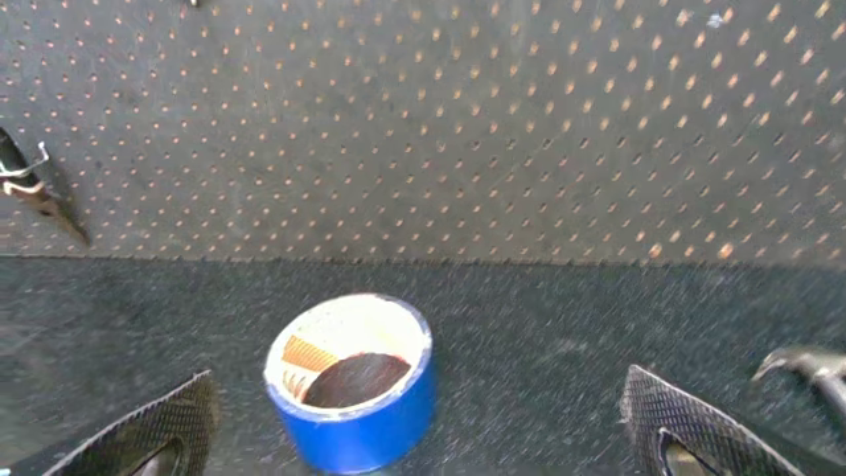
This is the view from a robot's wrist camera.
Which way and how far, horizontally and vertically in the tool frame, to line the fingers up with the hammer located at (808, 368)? The in-plane displacement from the gripper axis to the hammer located at (808, 368) amounts to 22.6 cm right and 11.1 cm down.
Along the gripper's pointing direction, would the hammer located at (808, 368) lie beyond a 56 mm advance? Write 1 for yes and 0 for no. 1
